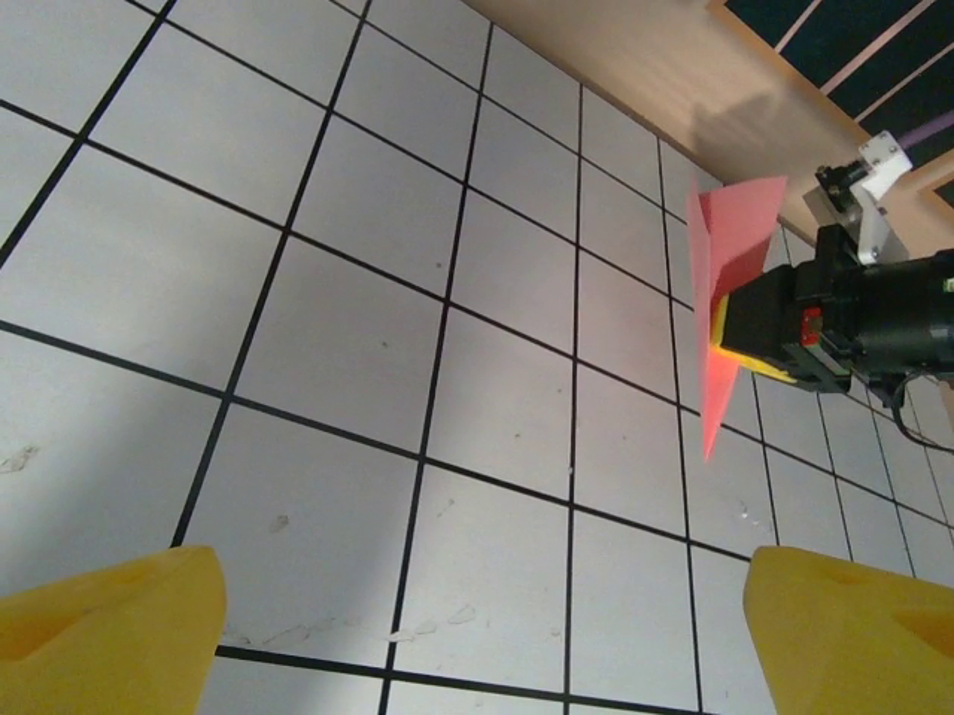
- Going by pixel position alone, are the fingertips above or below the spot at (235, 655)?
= Above
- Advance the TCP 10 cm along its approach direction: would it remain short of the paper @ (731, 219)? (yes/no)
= Yes
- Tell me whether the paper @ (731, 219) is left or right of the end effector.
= right
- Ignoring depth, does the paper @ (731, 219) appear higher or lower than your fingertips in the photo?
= Higher
